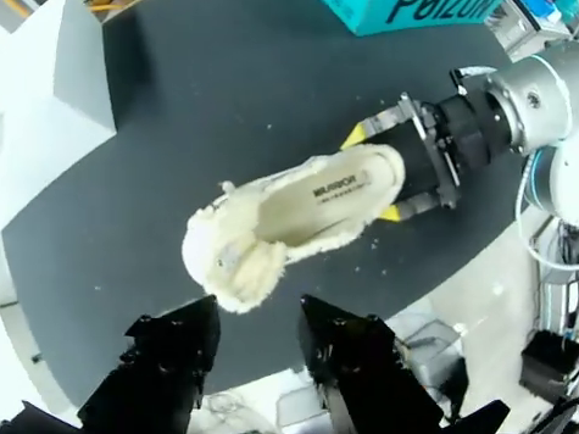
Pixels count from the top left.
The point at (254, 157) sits 12.0 inches from the camera.
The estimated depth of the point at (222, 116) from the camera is 12.0 inches.
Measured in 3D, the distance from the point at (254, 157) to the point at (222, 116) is 2.8 inches.
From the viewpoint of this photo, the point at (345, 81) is 12.4 inches away.
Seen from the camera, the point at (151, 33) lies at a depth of 11.9 inches.
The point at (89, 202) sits 11.4 inches from the camera.
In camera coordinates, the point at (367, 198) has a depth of 11.1 inches.
